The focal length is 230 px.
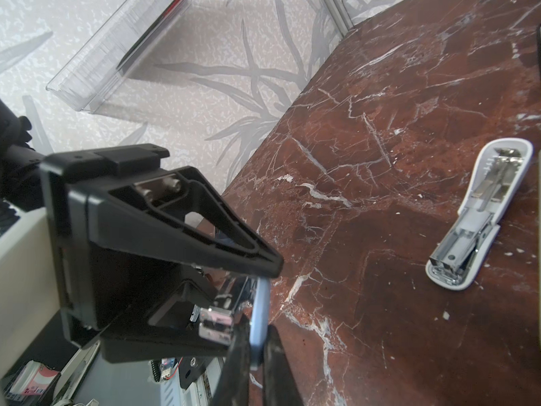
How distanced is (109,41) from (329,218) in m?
0.493

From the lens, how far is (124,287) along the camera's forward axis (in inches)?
4.50

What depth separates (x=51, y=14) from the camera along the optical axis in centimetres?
43.2

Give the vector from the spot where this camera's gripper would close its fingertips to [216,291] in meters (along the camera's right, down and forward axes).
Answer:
(-0.027, 0.003, 0.052)

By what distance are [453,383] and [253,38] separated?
2.344 feet

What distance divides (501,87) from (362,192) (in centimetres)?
16.2

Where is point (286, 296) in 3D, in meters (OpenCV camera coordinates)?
(0.019, 0.106, 0.279)

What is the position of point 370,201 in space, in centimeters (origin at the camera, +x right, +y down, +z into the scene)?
(11.6, -0.1, 28.0)

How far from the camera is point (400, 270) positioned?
8.47 inches

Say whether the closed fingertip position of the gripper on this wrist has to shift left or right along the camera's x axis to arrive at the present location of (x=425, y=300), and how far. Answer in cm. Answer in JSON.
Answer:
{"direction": "right", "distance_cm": 13.0}

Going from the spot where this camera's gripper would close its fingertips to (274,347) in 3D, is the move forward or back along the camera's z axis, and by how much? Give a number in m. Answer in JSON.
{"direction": "back", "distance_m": 0.017}

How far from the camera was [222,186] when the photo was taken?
0.678m

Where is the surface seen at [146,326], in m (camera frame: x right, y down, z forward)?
(-0.064, 0.059, 0.112)

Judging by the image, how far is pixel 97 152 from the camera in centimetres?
10.1

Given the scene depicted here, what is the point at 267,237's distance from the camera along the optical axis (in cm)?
37.1

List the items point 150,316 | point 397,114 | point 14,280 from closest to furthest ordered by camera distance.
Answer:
1. point 14,280
2. point 150,316
3. point 397,114

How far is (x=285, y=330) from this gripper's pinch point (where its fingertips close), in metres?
0.181

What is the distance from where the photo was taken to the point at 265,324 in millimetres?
84

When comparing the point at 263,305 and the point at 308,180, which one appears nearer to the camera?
the point at 263,305

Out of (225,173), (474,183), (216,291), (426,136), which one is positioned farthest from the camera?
(225,173)

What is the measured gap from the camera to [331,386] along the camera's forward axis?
0.644ft

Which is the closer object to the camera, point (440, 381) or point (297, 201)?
point (440, 381)

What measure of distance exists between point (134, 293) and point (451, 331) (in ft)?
0.696

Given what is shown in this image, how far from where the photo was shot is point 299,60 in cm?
68.4

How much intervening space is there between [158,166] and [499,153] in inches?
9.73

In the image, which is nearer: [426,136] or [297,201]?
[426,136]

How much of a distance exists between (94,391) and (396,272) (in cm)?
63.5
